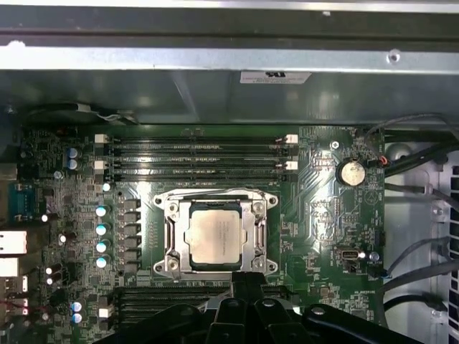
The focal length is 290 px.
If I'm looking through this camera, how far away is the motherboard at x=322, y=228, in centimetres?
24.3 centimetres from the camera.

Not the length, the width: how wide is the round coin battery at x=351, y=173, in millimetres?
My estimate is 24 millimetres.

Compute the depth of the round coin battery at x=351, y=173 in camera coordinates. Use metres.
Its depth is about 0.237 metres.

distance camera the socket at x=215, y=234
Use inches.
Estimated at 9.1 inches.

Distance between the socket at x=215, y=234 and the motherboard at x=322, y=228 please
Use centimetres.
I get 9.2 centimetres.

